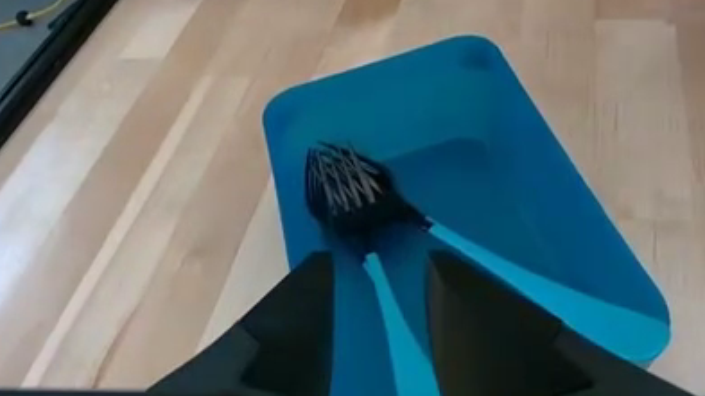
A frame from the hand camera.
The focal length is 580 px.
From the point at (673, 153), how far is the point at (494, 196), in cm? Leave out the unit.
9.7
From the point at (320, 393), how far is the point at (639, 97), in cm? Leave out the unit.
32.9
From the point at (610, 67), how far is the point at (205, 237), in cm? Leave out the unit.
27.0
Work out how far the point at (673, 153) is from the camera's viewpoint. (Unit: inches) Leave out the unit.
12.5
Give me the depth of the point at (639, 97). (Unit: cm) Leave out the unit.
34.6
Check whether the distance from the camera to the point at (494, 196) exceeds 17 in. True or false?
False.
